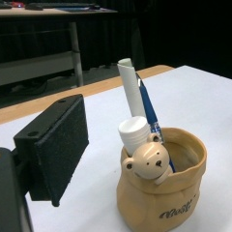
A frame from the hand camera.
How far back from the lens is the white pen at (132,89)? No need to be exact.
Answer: About 179 mm
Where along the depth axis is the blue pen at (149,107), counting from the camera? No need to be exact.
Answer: About 202 mm
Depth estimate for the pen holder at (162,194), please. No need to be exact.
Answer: About 168 mm
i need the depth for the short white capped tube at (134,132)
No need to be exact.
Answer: About 169 mm
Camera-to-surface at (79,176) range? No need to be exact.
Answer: About 273 mm
